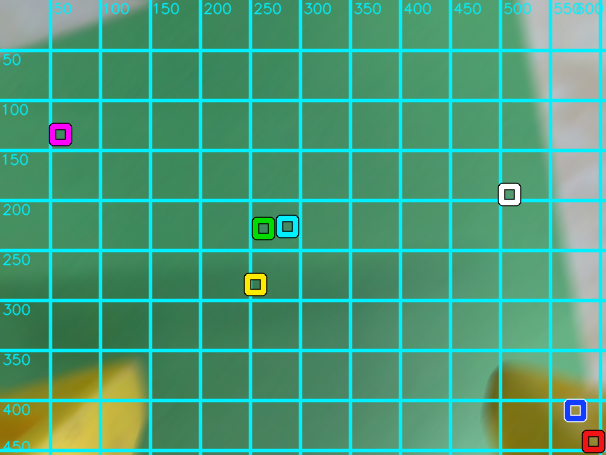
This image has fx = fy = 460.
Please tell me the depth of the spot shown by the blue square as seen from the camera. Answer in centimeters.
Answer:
That's 7.0 centimeters.
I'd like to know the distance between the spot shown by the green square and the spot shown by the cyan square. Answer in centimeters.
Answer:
Approximately 0.5 centimeters.
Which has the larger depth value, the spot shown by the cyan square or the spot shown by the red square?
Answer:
The farther one is the spot shown by the cyan square.
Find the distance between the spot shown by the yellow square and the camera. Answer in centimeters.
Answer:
Roughly 10.4 centimeters.
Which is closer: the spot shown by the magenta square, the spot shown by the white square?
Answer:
The spot shown by the magenta square.
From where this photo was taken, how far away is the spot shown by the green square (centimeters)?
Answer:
Roughly 10.1 centimeters from the viewpoint.
